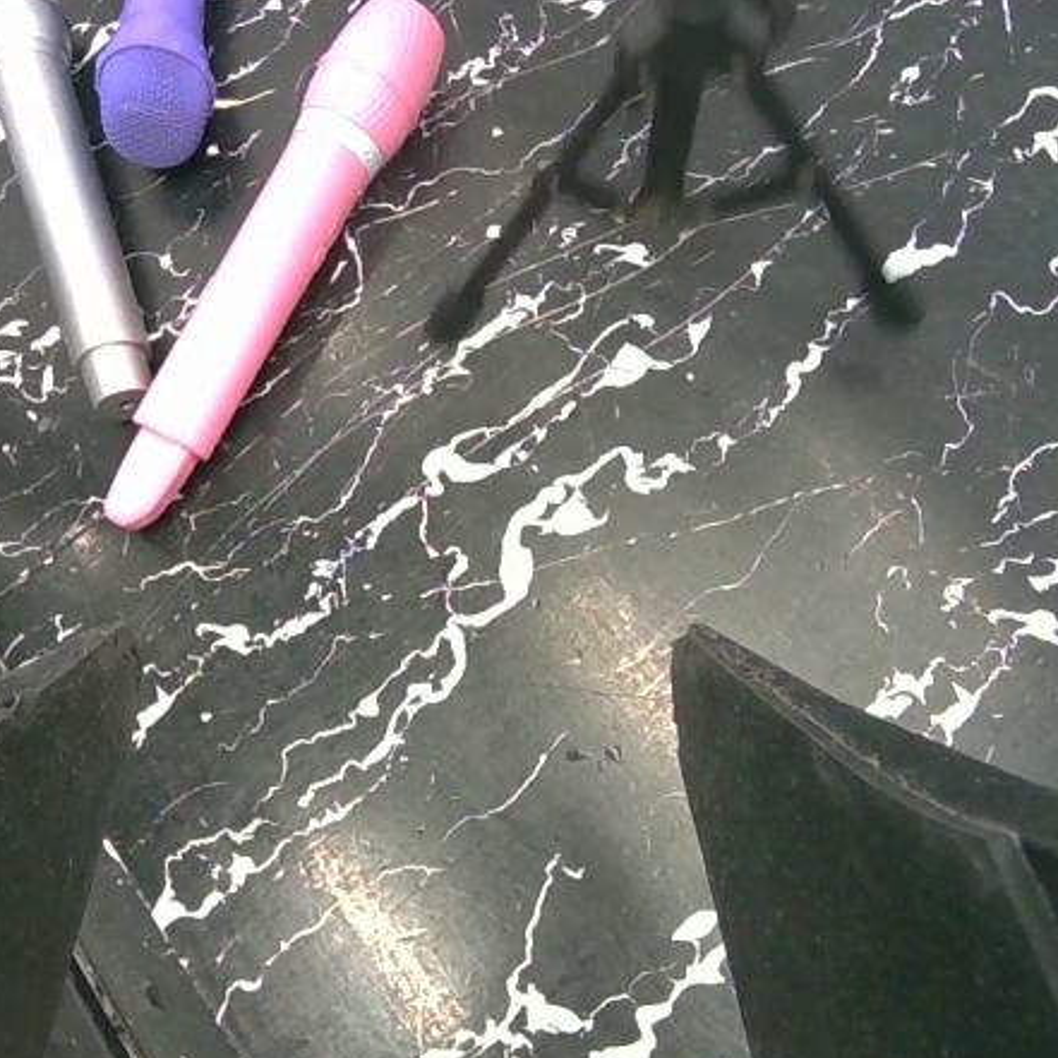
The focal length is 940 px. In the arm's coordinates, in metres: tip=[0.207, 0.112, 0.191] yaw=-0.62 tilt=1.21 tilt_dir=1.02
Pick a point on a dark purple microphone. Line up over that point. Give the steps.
Dark purple microphone: pixel (154, 70)
Where the gripper would land: (497, 760)
Error right in the picture ≈ -0.127 m
Error up in the picture ≈ 0.268 m
Picture right, in the arm's axes = (cos(yaw), sin(yaw)) = (cos(-0.62), sin(-0.62)) = (0.814, -0.581)
Picture up, in the arm's axes = (-sin(yaw), cos(yaw)) = (0.581, 0.814)
Move = error right · picture right + error up · picture up = -0.127 · (0.814, -0.581) + 0.268 · (0.581, 0.814) = (0.052, 0.292) m
New position = tip + move = (0.207, 0.112) + (0.052, 0.292) = (0.259, 0.404) m
Distance to move = √(0.052² + 0.292²) = 0.297 m
Lined up before the move (within 0.02 m)? 0.297 ≥ 0.02, so no
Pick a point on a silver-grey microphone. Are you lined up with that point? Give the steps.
Silver-grey microphone: pixel (15, 39)
Where the gripper would land: (497, 760)
Error right in the picture ≈ -0.197 m
Error up in the picture ≈ 0.303 m
Picture right, in the arm's axes = (cos(yaw), sin(yaw)) = (cos(-0.62), sin(-0.62)) = (0.814, -0.581)
Picture up, in the arm's axes = (-sin(yaw), cos(yaw)) = (0.581, 0.814)
Move = error right · picture right + error up · picture up = -0.197 · (0.814, -0.581) + 0.303 · (0.581, 0.814) = (0.016, 0.361) m
New position = tip + move = (0.207, 0.112) + (0.016, 0.361) = (0.223, 0.473) m
Distance to move = √(0.016² + 0.361²) = 0.361 m
Lined up (within 0.02 m)? 0.361 ≥ 0.02, so no
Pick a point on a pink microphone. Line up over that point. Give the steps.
Pink microphone: pixel (373, 80)
Where the gripper would land: (497, 760)
Error right in the picture ≈ -0.037 m
Error up in the picture ≈ 0.253 m
Picture right, in the arm's axes = (cos(yaw), sin(yaw)) = (cos(-0.62), sin(-0.62)) = (0.814, -0.581)
Picture up, in the arm's axes = (-sin(yaw), cos(yaw)) = (0.581, 0.814)
Move = error right · picture right + error up · picture up = -0.037 · (0.814, -0.581) + 0.253 · (0.581, 0.814) = (0.117, 0.227) m
New position = tip + move = (0.207, 0.112) + (0.117, 0.227) = (0.324, 0.339) m
Distance to move = √(0.117² + 0.227²) = 0.255 m
Lined up before the move (within 0.02 m)? 0.255 ≥ 0.02, so no
